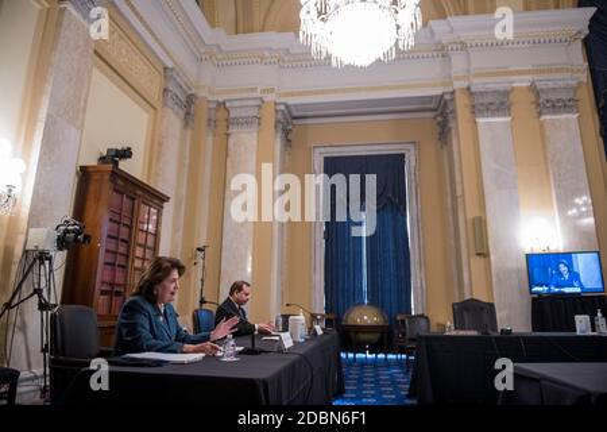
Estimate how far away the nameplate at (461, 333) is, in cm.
398.2
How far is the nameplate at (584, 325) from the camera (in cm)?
388.9
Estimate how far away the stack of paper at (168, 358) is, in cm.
185.4
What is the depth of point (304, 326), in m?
3.23
